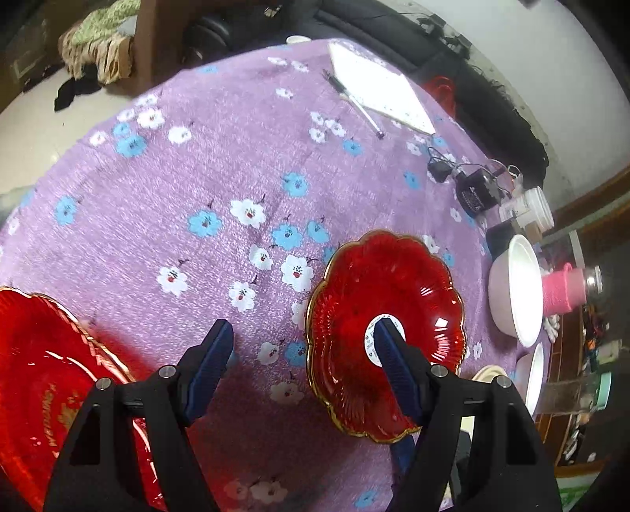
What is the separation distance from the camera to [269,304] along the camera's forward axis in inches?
5.98

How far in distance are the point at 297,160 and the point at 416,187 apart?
146 mm

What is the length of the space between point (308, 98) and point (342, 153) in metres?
0.084

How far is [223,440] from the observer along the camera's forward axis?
0.375 feet

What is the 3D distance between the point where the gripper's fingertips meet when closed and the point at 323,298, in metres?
0.022

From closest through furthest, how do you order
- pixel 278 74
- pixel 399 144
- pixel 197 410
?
pixel 197 410 < pixel 278 74 < pixel 399 144

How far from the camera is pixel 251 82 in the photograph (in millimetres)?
206

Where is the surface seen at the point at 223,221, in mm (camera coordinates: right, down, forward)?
(-53, -26, 158)

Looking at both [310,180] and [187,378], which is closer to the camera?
[187,378]

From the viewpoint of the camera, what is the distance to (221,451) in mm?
111

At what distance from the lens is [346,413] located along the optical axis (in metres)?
0.128

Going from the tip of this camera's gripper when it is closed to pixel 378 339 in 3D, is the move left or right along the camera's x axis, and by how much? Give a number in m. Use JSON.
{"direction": "right", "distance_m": 0.038}

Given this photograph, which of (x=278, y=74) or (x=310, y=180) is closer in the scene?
(x=310, y=180)

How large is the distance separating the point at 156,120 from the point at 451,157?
397 mm

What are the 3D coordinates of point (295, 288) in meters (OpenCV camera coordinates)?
(-0.005, 0.020, 0.162)

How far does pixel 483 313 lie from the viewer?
0.235 metres

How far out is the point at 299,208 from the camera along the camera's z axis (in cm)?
18.2

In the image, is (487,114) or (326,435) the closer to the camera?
(326,435)

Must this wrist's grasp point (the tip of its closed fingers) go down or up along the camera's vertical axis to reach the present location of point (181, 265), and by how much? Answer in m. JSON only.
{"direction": "up", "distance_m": 0.031}

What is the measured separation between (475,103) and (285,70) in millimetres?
1215

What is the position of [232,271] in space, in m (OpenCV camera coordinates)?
(-0.045, 0.008, 0.150)

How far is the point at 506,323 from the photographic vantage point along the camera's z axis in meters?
0.202

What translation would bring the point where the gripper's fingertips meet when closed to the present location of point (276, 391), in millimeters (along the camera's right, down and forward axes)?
(-16, 49, 7)

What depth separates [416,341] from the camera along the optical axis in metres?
0.183

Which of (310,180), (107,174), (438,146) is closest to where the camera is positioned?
(107,174)

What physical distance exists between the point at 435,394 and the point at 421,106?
0.447m

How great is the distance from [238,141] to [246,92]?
7.4 cm
